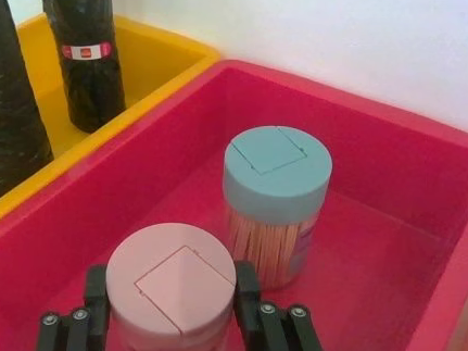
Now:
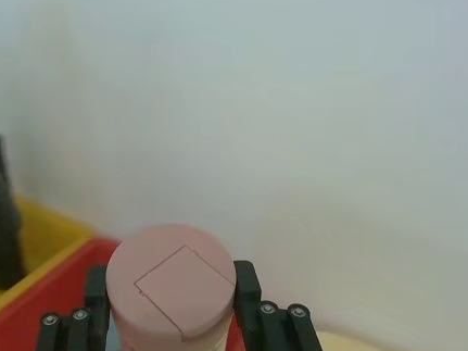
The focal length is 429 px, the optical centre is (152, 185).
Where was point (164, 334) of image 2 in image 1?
moved
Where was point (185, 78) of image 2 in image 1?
out of view
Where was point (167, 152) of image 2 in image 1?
out of view
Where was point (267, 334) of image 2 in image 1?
on the gripper
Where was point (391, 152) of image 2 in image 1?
out of view
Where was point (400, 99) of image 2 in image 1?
out of view
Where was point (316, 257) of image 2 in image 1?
out of view
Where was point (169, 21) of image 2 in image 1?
out of view
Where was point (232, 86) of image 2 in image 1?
out of view
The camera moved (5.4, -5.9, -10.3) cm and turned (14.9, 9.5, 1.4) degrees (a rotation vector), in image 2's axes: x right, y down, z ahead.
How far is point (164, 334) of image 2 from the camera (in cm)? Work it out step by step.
Match in image 1: it moved, so can't triangulate
Estimated depth: about 15.0 cm
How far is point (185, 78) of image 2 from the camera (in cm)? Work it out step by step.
Match in image 1: out of view, so can't triangulate
Estimated depth: about 30.1 cm
